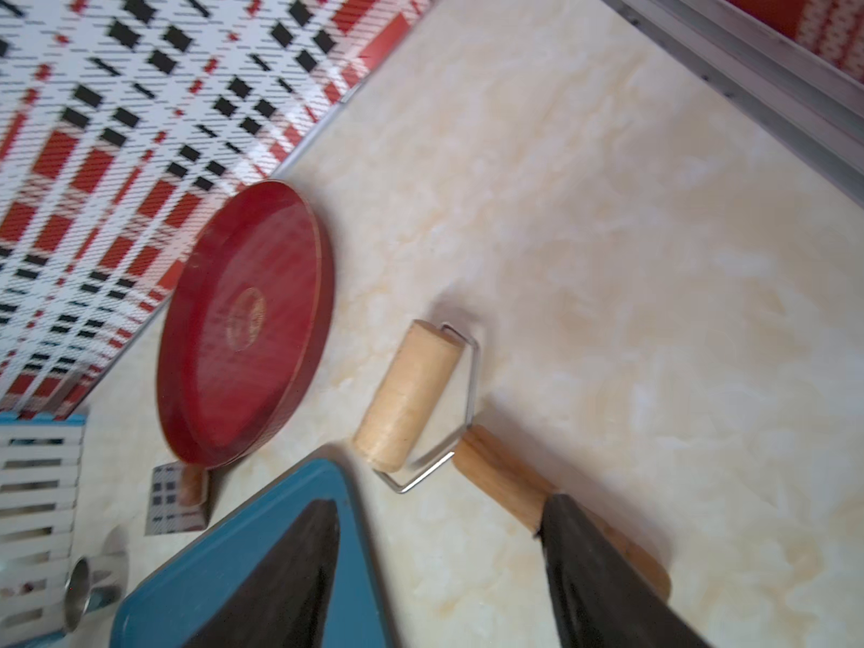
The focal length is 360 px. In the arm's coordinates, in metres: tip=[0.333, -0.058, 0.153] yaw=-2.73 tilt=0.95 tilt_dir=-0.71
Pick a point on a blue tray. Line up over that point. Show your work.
Blue tray: at (177, 599)
Going straight down, the gripper lands at: (564, 494)
Gap right in the image ≈ -0.397 m
Gap up in the image ≈ -0.107 m
Image right, in the arm's axes = (cos(yaw), sin(yaw)) = (cos(-2.73), sin(-2.73)) = (-0.916, -0.400)
Image up, in the arm's axes = (-sin(yaw), cos(yaw)) = (0.400, -0.916)
Move = gap right * image right + gap up * image up = -0.397 * (-0.916, -0.400) + (-0.107) * (0.400, -0.916) = (0.321, 0.257) m
Target = tip + move = (0.333, -0.058) + (0.321, 0.257) = (0.654, 0.199) m
Length of the move = sqrt(0.321^2 + 0.257^2) = 0.411 m
Lined up to begin with (within 0.02 m)? 0.411 >= 0.02, so no
